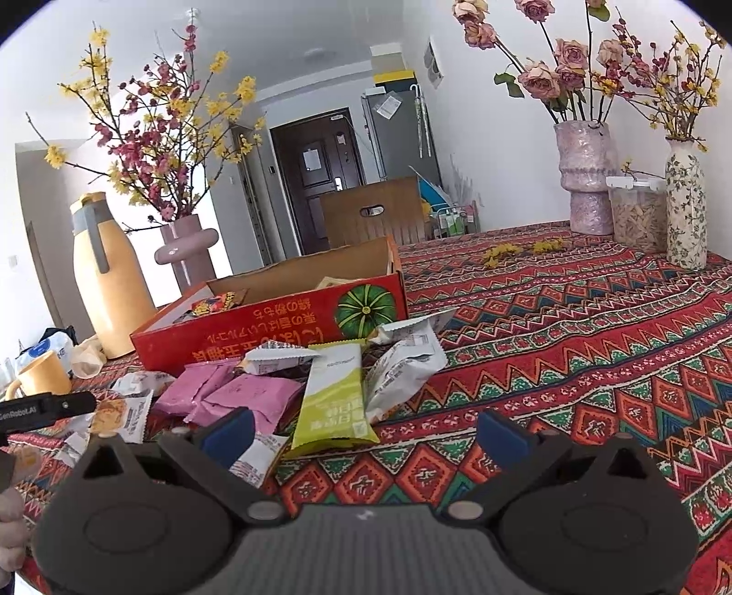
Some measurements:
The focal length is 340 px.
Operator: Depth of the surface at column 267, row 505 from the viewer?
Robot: approx. 0.06 meters
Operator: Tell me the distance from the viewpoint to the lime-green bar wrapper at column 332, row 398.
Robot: approx. 0.23 meters
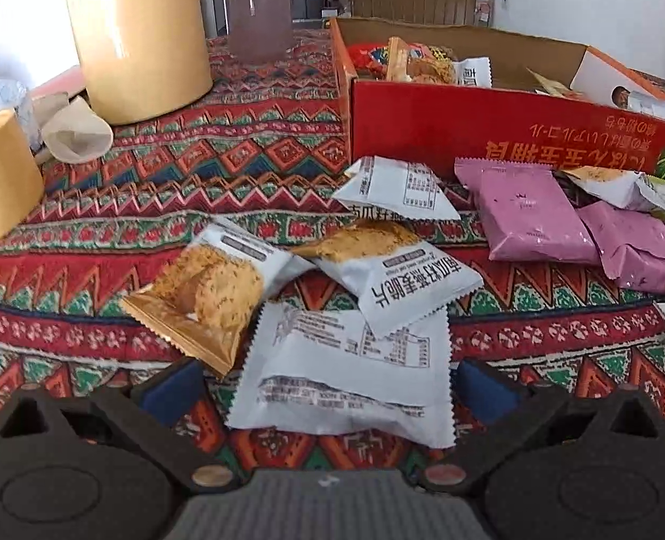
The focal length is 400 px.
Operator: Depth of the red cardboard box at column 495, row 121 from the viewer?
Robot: approx. 0.22 meters
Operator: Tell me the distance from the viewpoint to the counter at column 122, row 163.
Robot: approx. 0.28 meters
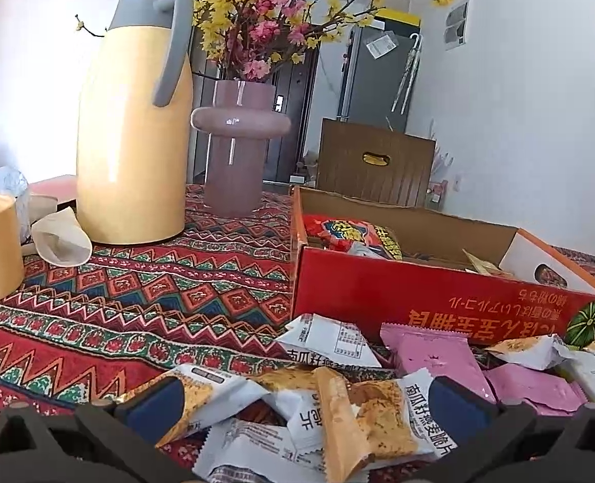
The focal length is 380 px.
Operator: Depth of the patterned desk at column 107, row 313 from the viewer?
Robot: approx. 0.27 meters
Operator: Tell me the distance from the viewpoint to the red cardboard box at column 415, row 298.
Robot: approx. 0.27 meters
